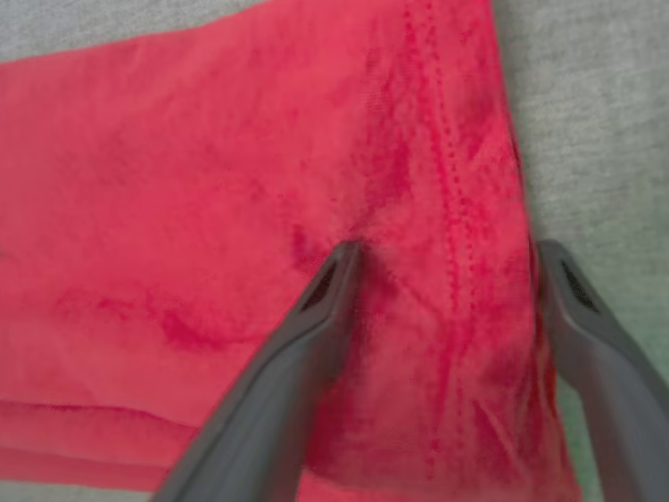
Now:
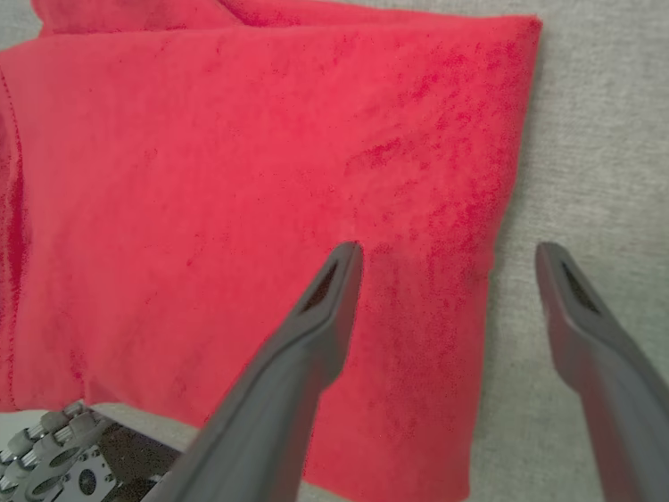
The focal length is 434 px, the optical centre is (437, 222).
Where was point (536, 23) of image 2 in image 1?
moved
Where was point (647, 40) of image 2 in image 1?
out of view
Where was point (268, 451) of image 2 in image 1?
on the gripper
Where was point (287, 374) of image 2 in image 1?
on the gripper
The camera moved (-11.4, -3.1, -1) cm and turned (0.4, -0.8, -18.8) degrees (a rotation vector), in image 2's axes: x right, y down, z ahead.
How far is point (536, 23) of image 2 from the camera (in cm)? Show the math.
Match in image 1: it moved, so can't triangulate
Depth by eye ~ 13.7 cm
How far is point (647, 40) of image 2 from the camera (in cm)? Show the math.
Match in image 1: out of view, so can't triangulate
Depth by eye ~ 13.5 cm
